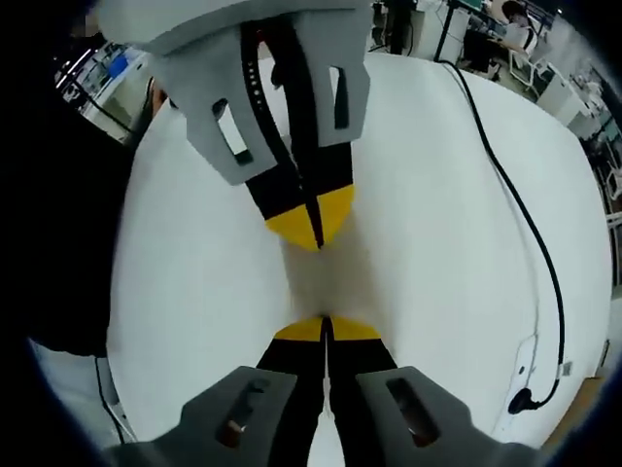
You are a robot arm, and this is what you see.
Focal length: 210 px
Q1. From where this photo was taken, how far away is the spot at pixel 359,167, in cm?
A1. 18.3cm or so.

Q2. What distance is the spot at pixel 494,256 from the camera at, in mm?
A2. Looks like 145mm.

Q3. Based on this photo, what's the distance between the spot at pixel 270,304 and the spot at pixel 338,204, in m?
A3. Roughly 0.101m.

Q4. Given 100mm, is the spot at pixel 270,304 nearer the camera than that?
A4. nope

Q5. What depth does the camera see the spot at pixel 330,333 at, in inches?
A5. Maybe 3.7in.

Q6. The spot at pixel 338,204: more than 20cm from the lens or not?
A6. nope

